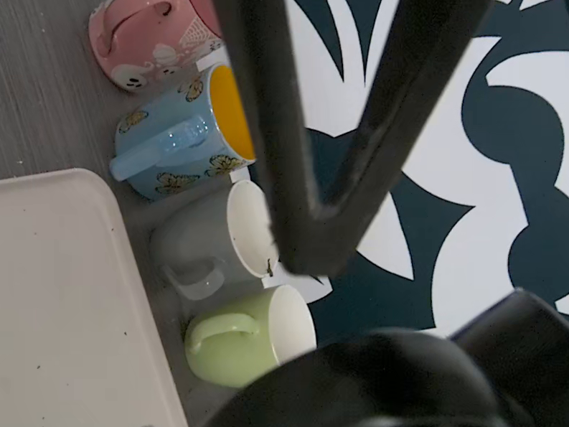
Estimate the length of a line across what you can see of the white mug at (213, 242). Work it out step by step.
True size ≈ 6.9 cm
Edges: (198, 200), (228, 282)
Size in pixels = √((228 - 198)² + (282 - 200)²) = 87 px
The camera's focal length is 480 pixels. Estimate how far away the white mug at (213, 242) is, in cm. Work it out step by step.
Distance = focal length · true size / size in pixels = 480 · 6.9 / 87 = 38.1 cm
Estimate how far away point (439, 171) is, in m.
0.527
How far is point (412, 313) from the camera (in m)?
0.569
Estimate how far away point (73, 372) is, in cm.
35.0
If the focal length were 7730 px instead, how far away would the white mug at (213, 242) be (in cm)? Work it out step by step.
Distance = focal length · true size / size in pixels = 7730 · 6.9 / 87 = 613.1 cm
